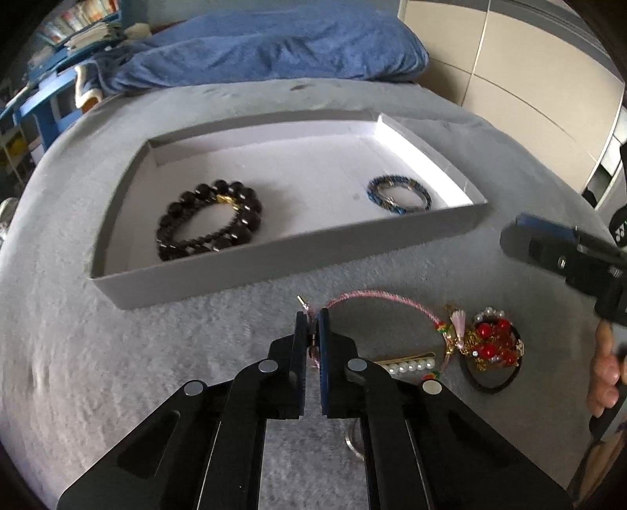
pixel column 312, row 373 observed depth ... 111 mm
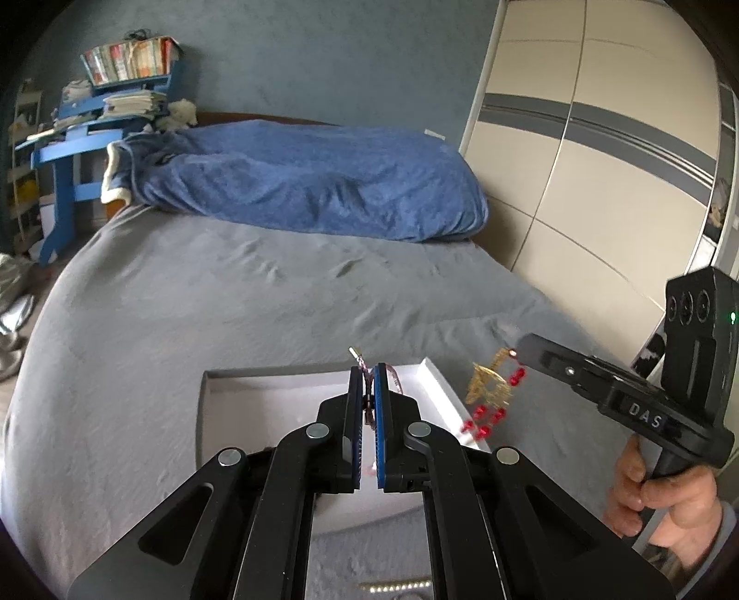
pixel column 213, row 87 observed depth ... 1005 mm
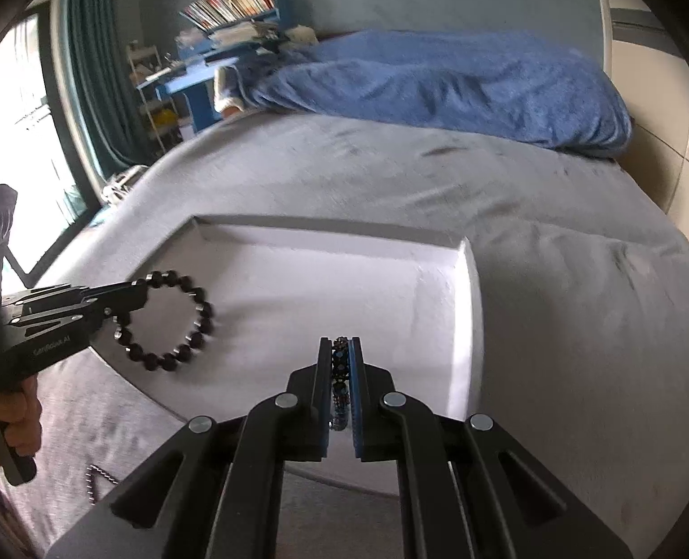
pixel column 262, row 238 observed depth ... 269 mm
